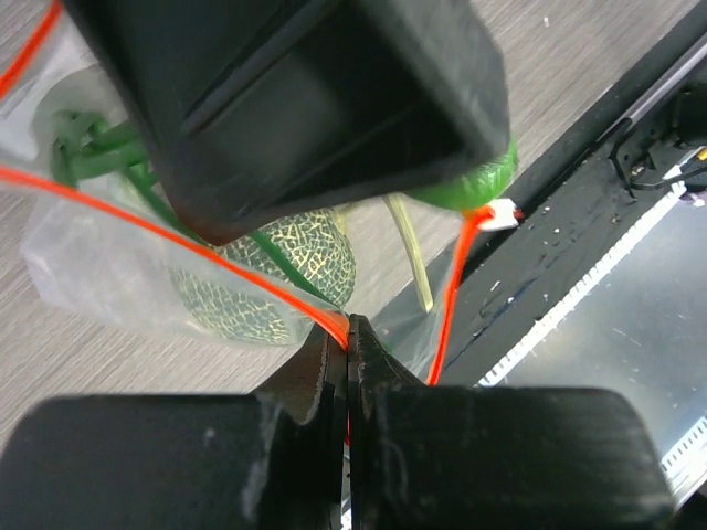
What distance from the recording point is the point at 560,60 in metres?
0.401

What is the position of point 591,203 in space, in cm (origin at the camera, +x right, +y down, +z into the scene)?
(25.0, -6.7, 45.5)

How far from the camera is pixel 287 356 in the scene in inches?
15.19

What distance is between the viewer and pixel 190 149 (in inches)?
3.10

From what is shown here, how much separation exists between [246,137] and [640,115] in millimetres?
508

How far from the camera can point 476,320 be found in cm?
44.5

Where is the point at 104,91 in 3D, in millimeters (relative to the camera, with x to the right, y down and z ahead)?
(-165, -117, 283)

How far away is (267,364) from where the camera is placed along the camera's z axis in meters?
0.383

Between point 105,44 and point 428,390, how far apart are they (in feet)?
0.232

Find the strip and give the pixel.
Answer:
[221, 260]

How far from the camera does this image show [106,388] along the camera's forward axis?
1.123 ft

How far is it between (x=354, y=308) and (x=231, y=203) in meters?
0.313

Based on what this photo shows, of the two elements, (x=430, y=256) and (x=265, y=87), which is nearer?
(x=265, y=87)

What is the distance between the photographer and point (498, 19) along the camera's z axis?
37.0cm

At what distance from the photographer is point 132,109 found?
0.251ft

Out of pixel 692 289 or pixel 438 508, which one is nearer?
pixel 438 508

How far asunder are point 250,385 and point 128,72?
34.6 centimetres

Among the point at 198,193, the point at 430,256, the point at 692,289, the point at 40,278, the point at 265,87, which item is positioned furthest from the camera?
the point at 692,289
